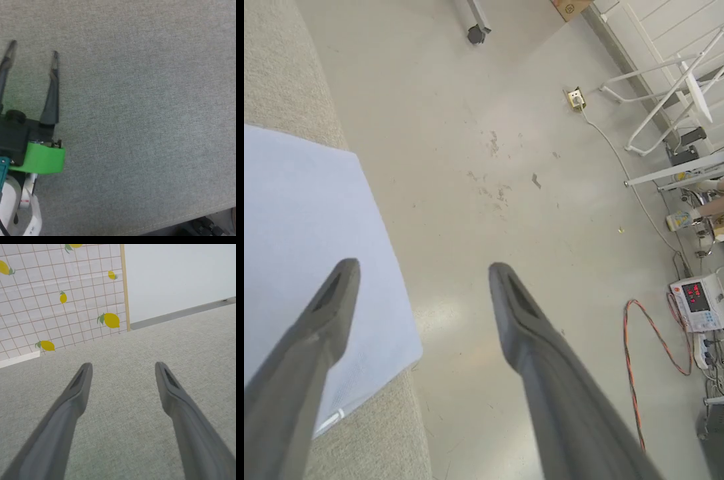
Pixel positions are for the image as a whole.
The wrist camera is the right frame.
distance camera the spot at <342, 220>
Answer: 18.4cm
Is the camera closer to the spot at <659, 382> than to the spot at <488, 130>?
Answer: no
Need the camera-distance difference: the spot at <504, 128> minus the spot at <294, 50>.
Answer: 89.3cm
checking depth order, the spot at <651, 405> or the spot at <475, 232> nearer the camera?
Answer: the spot at <475, 232>
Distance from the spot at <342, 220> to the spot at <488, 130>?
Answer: 89.2cm
